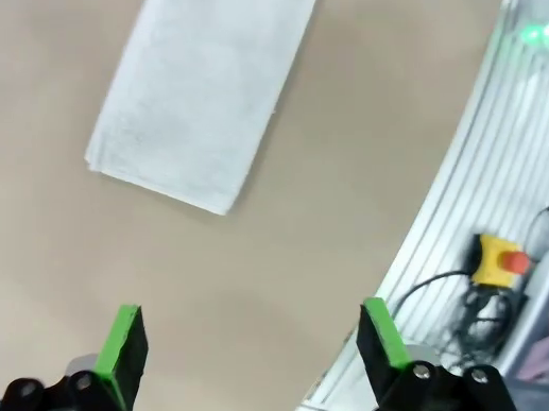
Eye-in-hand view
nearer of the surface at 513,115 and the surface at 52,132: surface at 52,132
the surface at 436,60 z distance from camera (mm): 415
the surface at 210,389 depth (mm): 454
